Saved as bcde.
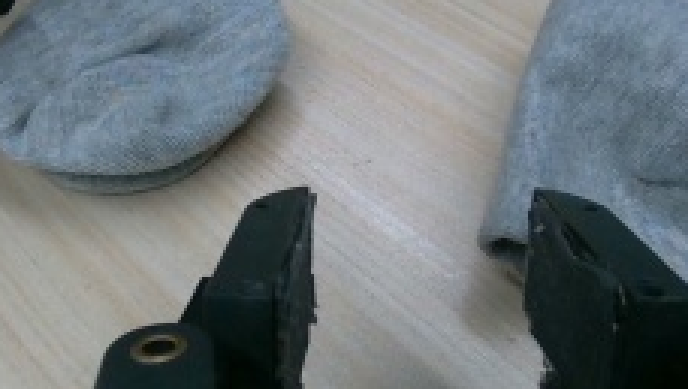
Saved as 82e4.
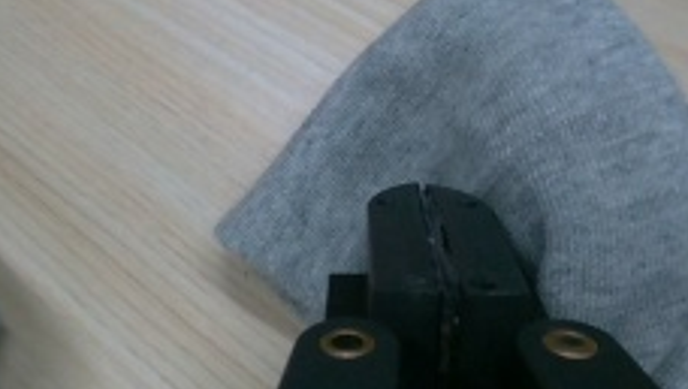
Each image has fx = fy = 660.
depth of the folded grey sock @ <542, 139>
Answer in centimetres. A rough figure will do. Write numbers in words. Nine centimetres
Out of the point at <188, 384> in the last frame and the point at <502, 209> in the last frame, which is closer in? The point at <502, 209> in the last frame
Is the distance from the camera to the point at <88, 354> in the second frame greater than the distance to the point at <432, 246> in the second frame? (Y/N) Y
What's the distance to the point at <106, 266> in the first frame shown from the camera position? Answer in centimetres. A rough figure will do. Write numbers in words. Fifteen centimetres
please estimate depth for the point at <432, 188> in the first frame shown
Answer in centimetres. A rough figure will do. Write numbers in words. Sixteen centimetres
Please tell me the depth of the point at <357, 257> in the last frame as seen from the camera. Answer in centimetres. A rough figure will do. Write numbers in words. Ten centimetres
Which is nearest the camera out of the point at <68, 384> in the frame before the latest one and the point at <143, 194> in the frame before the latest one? The point at <68, 384> in the frame before the latest one
